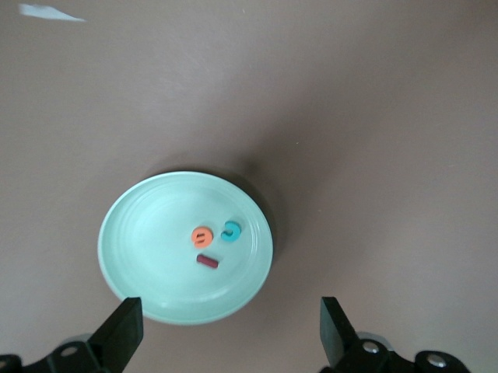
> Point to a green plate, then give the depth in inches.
(x=148, y=225), 13.9 inches
